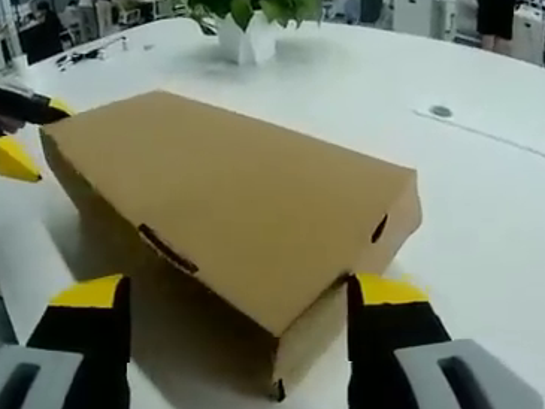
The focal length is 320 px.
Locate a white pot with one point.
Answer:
(247, 44)

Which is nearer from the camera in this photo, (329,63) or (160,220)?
(160,220)

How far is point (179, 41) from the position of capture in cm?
98.0

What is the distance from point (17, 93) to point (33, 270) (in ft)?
0.601

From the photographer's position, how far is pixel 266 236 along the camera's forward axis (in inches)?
4.79

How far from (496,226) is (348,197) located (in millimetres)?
233

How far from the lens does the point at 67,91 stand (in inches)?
26.36

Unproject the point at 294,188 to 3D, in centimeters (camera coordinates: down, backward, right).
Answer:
(-0.7, -14.9, 1.1)

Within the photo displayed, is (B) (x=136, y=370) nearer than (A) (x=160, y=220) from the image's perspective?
No

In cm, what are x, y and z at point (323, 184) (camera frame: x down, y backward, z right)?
(-0.9, -15.2, 2.5)

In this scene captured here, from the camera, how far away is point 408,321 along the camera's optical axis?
7.8cm

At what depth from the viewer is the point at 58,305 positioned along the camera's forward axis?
0.084 metres

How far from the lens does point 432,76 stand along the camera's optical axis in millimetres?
570

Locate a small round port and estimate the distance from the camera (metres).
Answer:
(441,111), 0.452 metres

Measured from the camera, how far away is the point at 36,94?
9.58 inches

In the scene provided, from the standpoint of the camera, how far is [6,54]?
137.7 centimetres

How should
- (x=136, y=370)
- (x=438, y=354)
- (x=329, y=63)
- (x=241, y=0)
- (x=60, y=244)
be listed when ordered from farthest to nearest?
(x=329, y=63)
(x=241, y=0)
(x=60, y=244)
(x=136, y=370)
(x=438, y=354)

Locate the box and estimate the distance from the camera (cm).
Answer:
[235, 185], 15.2 cm

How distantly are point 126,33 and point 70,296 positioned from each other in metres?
1.659

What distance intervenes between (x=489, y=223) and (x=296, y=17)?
23.15 inches
